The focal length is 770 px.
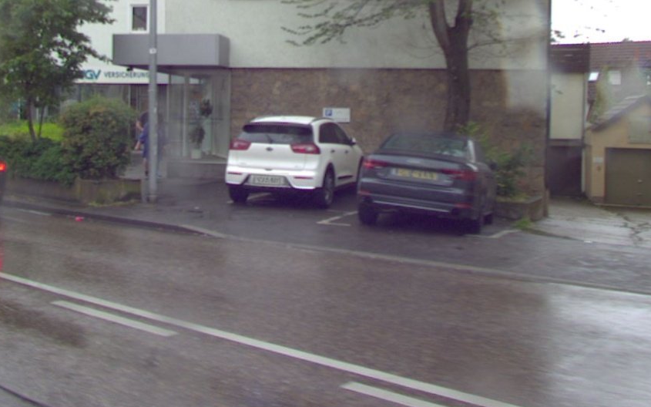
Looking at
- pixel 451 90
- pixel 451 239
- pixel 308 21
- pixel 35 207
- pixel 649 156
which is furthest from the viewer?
pixel 649 156

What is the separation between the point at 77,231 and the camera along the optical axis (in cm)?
1332

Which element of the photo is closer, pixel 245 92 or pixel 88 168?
pixel 88 168

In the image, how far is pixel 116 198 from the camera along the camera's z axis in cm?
1317

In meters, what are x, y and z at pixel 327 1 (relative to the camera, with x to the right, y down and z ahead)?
(0.03, -4.41, 16.98)

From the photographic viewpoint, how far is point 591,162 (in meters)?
30.5

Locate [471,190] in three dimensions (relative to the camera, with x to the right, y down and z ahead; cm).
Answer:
(192, -19, 1044)

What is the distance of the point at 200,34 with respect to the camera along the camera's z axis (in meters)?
16.1

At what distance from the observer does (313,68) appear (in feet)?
56.6

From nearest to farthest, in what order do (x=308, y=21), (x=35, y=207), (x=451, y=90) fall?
(x=35, y=207) < (x=451, y=90) < (x=308, y=21)

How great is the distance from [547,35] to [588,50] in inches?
758

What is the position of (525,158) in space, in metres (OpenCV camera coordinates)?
(4.02, -0.92, 16.08)

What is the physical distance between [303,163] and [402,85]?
16.9 ft

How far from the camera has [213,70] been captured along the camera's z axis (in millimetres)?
18943

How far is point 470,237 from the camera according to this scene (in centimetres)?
1027

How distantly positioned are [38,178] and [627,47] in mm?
58085

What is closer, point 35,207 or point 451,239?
point 451,239

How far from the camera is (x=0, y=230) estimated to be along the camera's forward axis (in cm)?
1104

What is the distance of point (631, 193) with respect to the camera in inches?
1182

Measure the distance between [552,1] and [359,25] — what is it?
4.17 metres

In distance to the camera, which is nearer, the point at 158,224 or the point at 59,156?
the point at 158,224

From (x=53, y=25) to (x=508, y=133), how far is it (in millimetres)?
9849

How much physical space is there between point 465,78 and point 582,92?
1835cm
